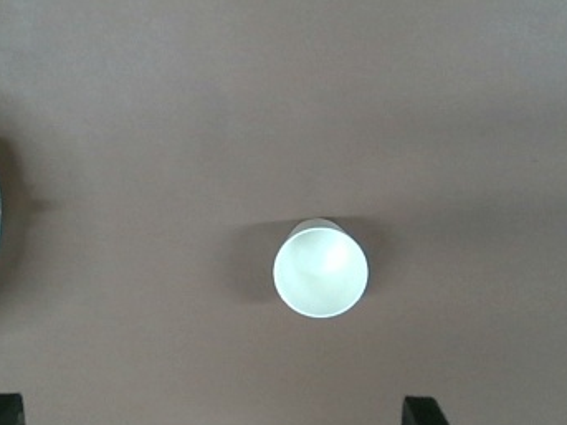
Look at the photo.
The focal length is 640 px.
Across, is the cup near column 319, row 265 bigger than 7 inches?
no
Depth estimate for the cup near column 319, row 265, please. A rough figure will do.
Estimated at 52 centimeters.
